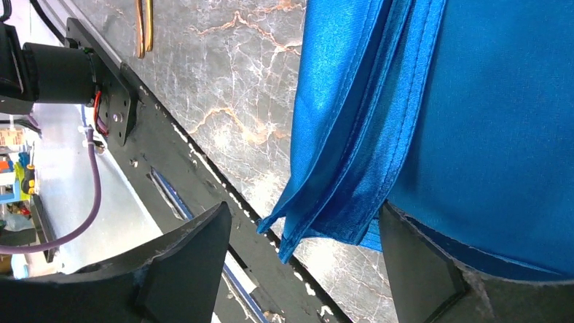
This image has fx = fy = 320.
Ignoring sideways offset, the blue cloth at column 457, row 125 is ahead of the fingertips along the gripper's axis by 2.1 centimeters.
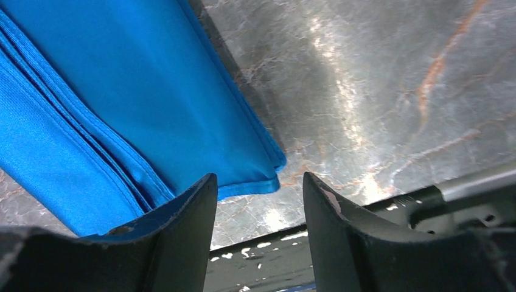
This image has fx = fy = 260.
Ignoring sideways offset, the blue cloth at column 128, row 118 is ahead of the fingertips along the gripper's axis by 4.2 centimeters.
